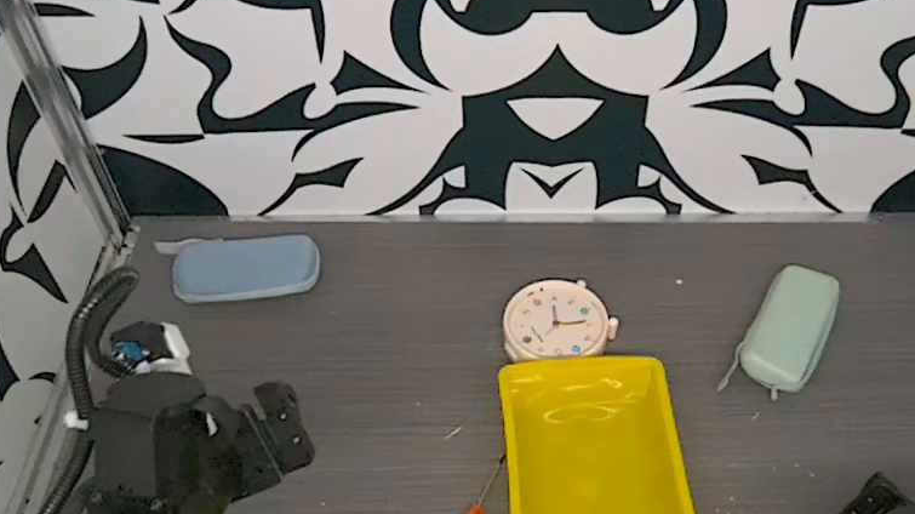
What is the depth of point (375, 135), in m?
1.176
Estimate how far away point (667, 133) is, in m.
1.175
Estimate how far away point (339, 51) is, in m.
1.089
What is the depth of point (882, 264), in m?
1.232
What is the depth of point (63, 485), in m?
0.539
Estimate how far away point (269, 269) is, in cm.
114.3
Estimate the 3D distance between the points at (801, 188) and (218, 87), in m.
0.771
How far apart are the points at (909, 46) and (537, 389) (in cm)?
59.7
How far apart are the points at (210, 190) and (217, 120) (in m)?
0.120
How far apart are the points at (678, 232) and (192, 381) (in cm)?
83.0
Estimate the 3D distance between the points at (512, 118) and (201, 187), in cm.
43.4
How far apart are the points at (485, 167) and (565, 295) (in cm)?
22.4
